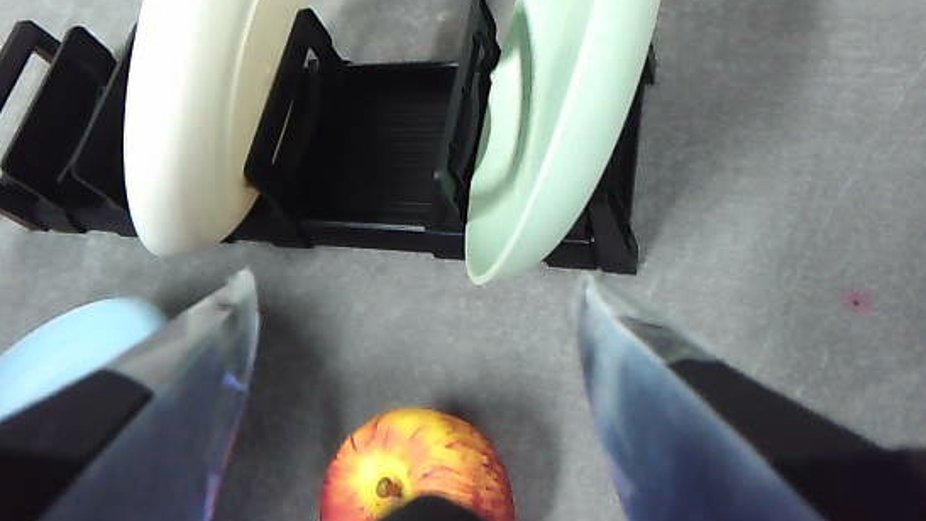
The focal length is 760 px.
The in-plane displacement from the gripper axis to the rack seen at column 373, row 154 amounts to 3 cm to the left and 9 cm down.
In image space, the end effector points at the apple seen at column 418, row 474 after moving down.
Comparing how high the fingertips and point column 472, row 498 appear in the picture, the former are higher.
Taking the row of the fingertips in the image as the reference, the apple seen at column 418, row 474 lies below it.
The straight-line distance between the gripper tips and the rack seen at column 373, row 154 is 31 cm.
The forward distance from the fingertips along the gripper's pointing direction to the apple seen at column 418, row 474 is 10 cm.
